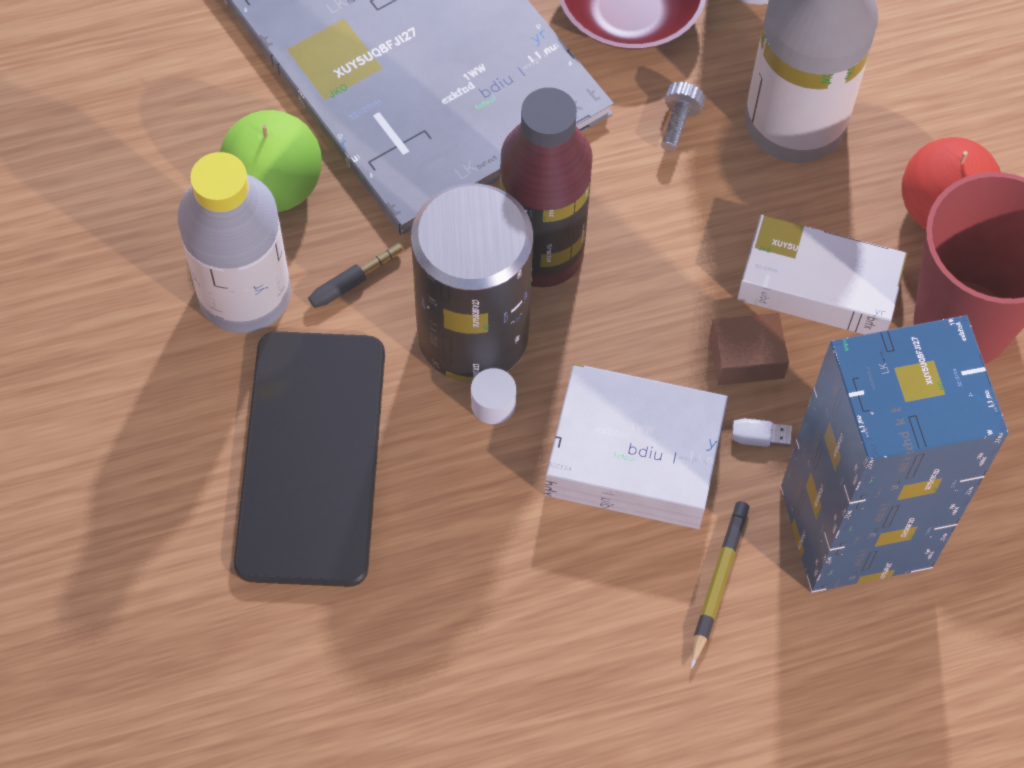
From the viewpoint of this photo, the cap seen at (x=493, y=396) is 115.8 cm away.
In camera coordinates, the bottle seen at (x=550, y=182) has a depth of 111.2 cm.
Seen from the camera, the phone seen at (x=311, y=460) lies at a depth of 115.3 cm.
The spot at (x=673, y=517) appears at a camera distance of 113.9 cm.
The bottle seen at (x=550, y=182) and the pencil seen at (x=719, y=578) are 23.9 cm apart.
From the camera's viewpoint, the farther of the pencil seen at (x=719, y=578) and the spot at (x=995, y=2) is the spot at (x=995, y=2).
